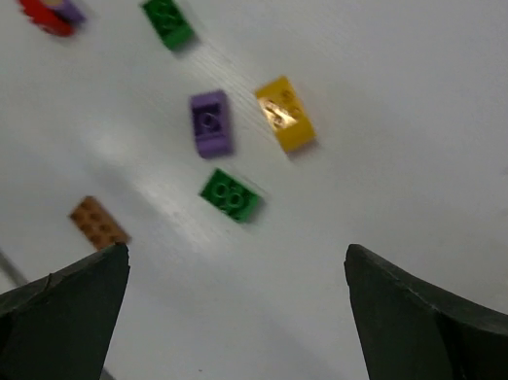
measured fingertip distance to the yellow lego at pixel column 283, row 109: 203 millimeters
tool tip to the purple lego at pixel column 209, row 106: 236 millimeters
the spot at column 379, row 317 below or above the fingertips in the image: below
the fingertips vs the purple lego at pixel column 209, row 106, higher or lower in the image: lower
